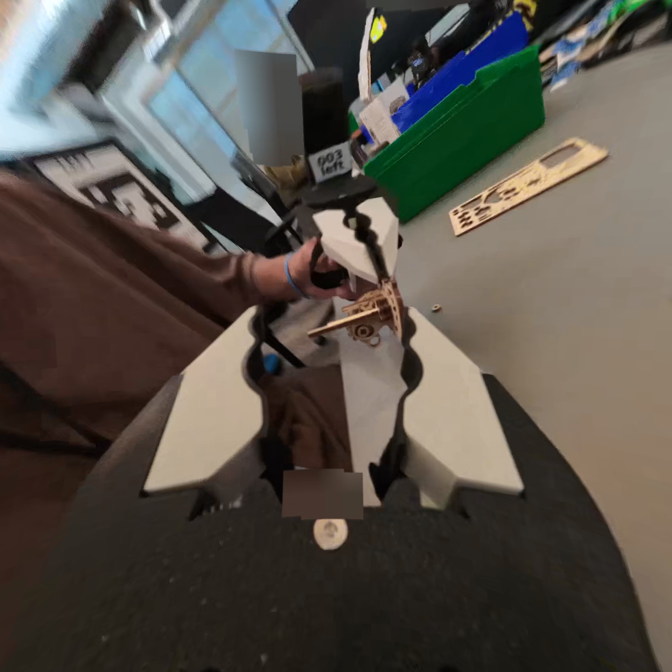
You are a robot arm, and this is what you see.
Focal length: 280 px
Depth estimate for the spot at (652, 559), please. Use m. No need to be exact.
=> 0.12 m
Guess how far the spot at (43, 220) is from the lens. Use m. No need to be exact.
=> 0.30 m
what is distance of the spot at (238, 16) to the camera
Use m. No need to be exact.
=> 3.79 m
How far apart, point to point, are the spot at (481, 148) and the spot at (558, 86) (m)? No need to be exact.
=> 0.23 m
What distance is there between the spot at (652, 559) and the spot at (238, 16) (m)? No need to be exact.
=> 5.90 m
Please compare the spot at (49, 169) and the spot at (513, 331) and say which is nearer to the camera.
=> the spot at (513, 331)
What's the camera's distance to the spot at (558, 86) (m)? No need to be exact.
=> 0.52 m
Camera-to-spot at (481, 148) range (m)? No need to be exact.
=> 0.47 m
